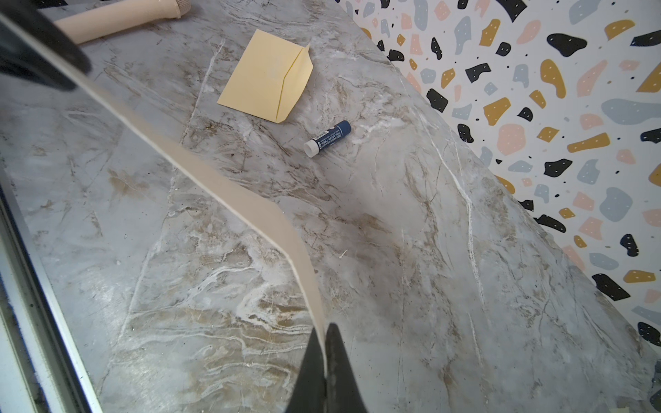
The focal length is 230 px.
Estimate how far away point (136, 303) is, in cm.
27.4
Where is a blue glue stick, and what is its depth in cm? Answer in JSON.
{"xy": [331, 135], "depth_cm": 41.3}
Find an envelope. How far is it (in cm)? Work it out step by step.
Position in the image: (267, 82)
Edges: (239, 61), (301, 94)
Size in pixels = sqrt((301 - 239)^2 + (94 - 61)^2) = 70 px
Actual size ≈ 14.1 cm
Distance from the camera = focal length * actual size / size in pixels = 230 * 14.1 / 70 = 46.3 cm
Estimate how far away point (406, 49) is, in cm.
56.4
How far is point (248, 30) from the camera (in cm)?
50.0
